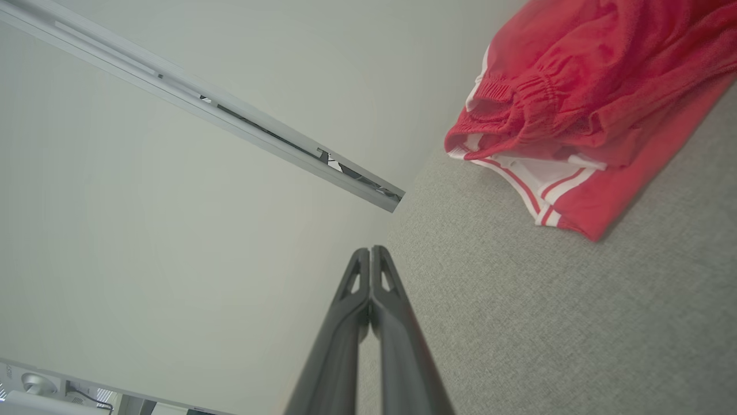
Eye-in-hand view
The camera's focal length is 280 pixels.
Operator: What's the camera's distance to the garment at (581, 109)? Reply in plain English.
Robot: Its depth is about 0.154 meters.
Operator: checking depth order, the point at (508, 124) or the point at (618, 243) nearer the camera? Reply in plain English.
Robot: That would be the point at (618, 243).
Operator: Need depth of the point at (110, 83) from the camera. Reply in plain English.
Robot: 0.588 meters or so.
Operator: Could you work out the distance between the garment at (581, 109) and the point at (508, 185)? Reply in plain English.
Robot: Just about 0.098 meters.
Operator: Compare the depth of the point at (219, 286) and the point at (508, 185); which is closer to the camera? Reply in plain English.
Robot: The point at (508, 185), by the look of it.
